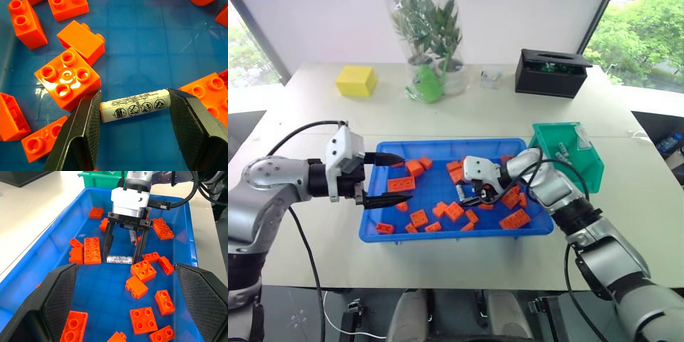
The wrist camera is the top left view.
Find the distance between pixel (25, 94) and pixel (102, 37). (Unit: inches) A rough figure will do.
3 inches

Find the distance between the battery at (134, 106) and pixel (146, 21). (Unit: inches) A rough figure will do.
3 inches

Find the distance between pixel (33, 129) and pixel (129, 7). (Unit: inches) A rough figure will do.
5 inches

